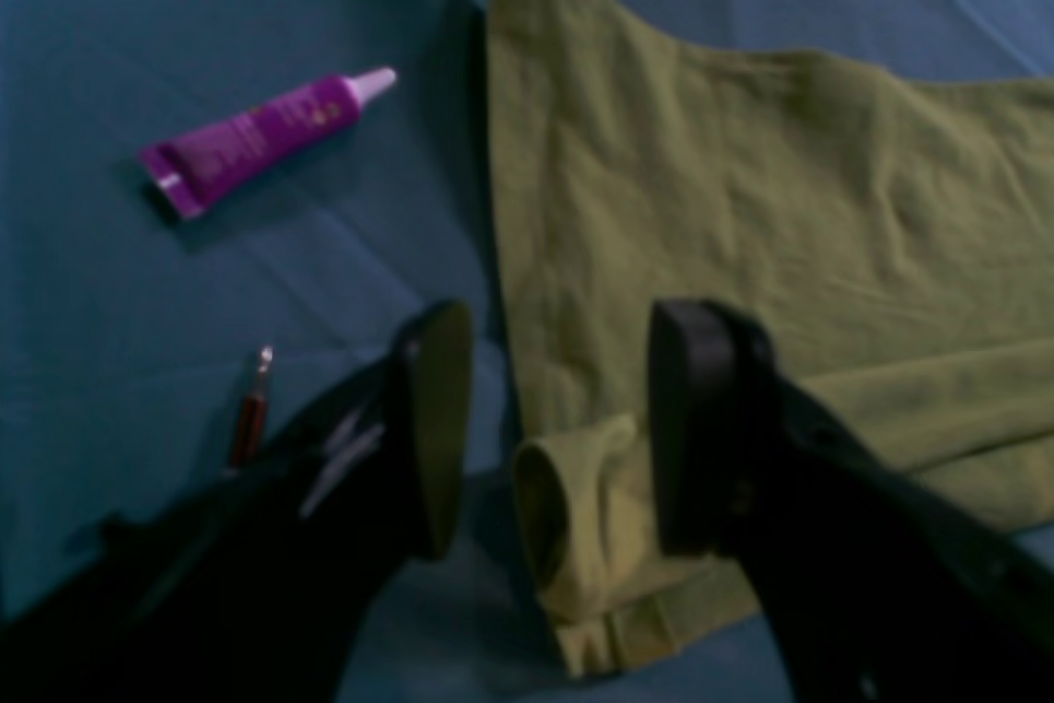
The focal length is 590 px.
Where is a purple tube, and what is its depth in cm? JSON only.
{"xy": [201, 162], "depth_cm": 18.8}
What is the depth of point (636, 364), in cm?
23.0
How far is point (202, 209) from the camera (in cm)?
19.2
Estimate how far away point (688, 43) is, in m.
0.263
